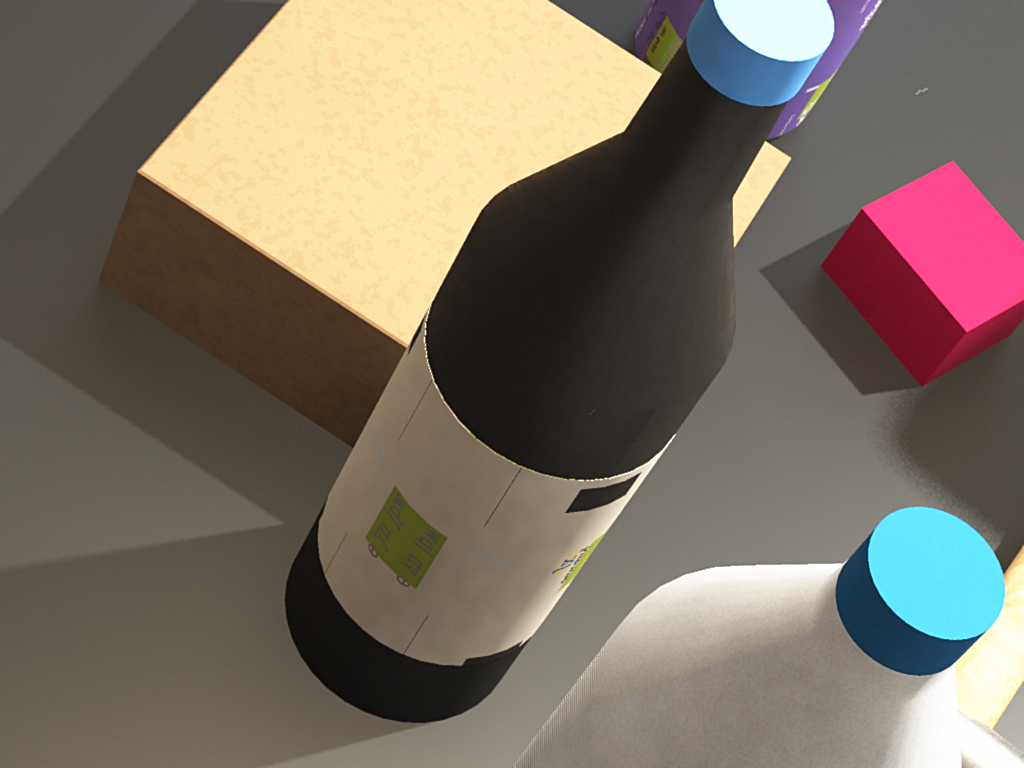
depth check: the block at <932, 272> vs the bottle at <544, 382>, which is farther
That would be the block.
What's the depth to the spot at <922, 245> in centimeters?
It's roughly 97.8 cm from the lens.
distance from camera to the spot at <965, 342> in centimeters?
Its depth is about 97.6 cm.
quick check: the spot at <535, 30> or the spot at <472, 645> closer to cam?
The spot at <472, 645>.
